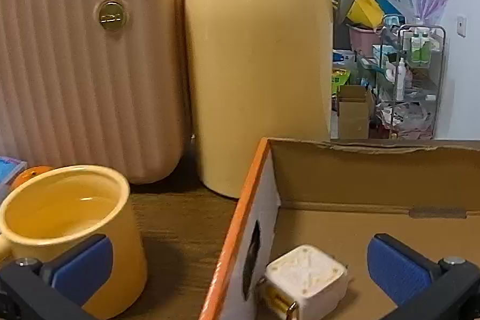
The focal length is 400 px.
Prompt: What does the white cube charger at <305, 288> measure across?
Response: 5.1 cm

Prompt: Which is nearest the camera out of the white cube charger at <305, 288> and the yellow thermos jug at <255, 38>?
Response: the white cube charger

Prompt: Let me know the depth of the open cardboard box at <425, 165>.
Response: 32.0 cm

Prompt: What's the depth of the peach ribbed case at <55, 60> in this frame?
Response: 33.6 cm

